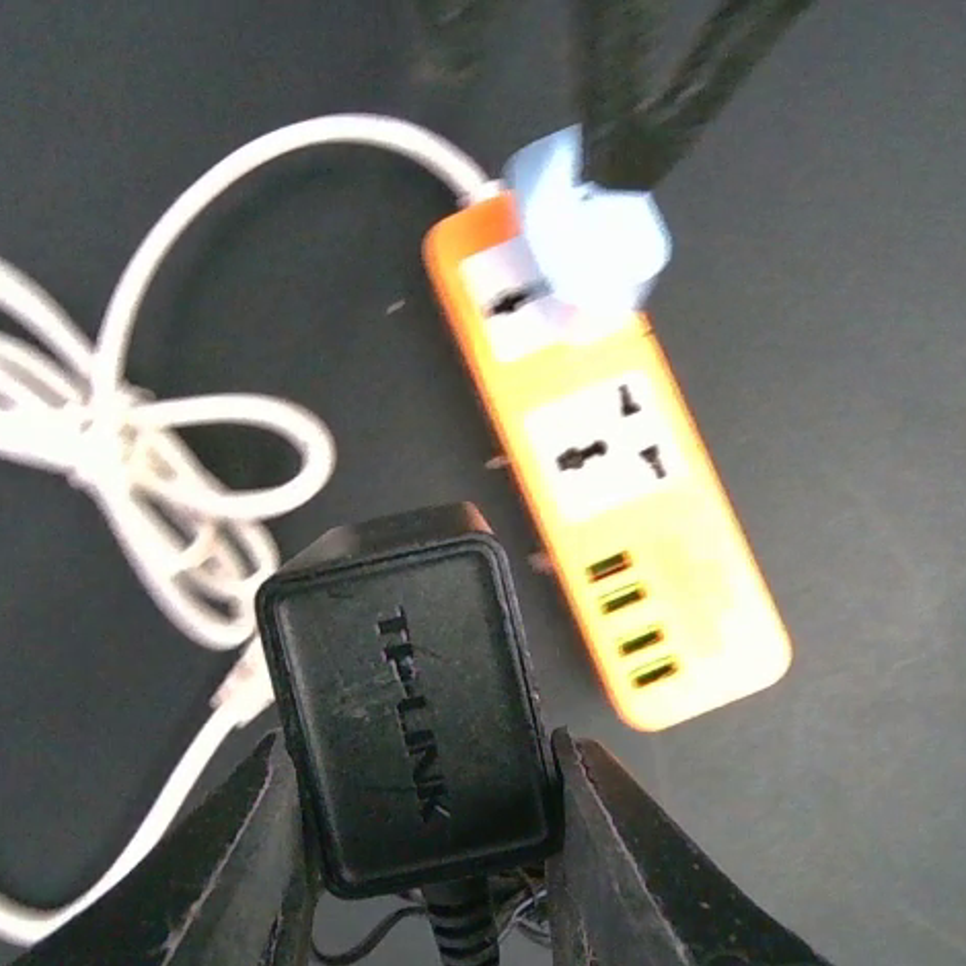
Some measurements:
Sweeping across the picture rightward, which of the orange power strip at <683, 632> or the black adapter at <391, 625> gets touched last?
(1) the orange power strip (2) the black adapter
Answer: 1
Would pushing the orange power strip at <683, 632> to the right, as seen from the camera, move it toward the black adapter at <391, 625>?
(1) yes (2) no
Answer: 2
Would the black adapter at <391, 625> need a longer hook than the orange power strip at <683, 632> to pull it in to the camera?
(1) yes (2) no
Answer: 2
